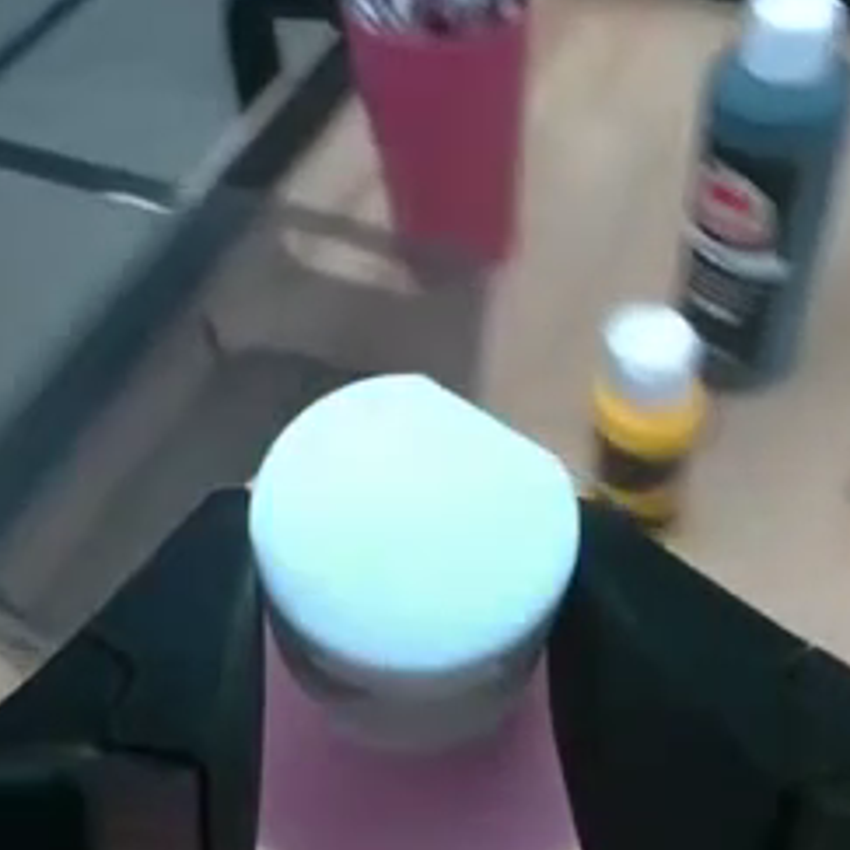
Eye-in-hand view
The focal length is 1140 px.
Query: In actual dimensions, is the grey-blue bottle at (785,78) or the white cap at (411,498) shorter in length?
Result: white cap
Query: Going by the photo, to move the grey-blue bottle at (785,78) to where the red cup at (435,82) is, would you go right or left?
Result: left
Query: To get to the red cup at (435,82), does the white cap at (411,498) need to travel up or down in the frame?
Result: up
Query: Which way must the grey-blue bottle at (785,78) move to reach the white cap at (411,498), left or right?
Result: left
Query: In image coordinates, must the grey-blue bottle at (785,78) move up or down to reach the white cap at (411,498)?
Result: down
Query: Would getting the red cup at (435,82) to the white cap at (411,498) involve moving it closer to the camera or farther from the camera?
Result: closer
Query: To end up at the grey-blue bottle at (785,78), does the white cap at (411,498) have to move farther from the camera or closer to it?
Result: farther
